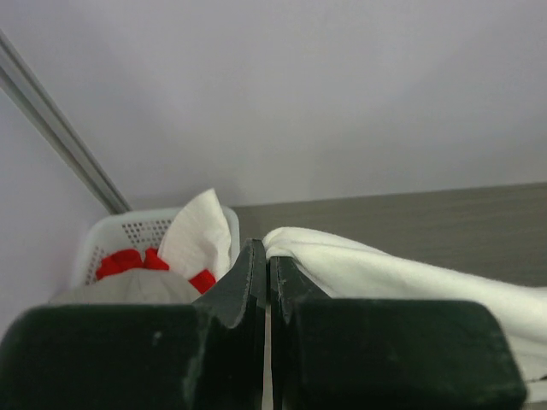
Question: What's the depth to the point at (423, 61)? Measure in cm. Answer in JSON.
Answer: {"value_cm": 45.5}

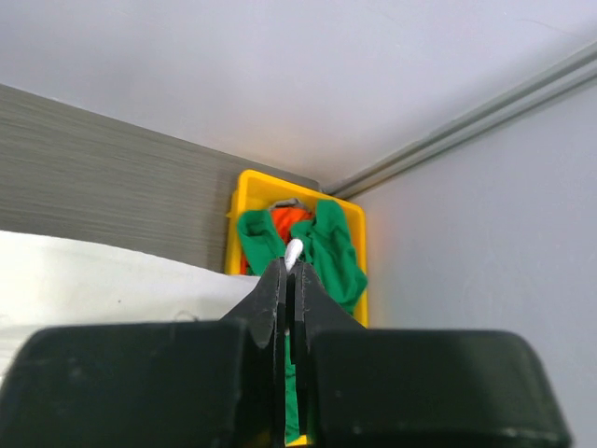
Question: What's the depth to the point at (268, 231)? Measure in cm. Answer in JSON.
Answer: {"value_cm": 49.8}

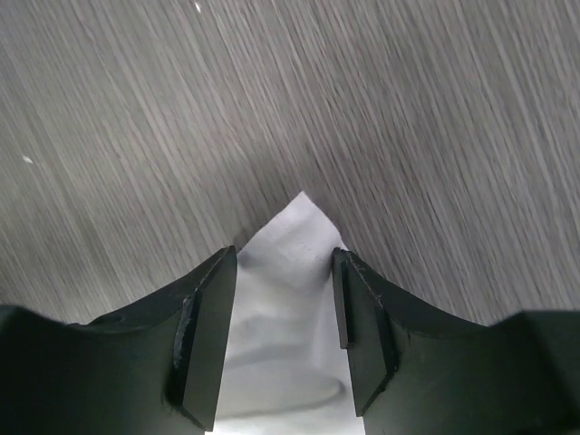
Question: What's the depth to the point at (371, 67)? Measure in cm. Answer in JSON.
Answer: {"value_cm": 14.2}

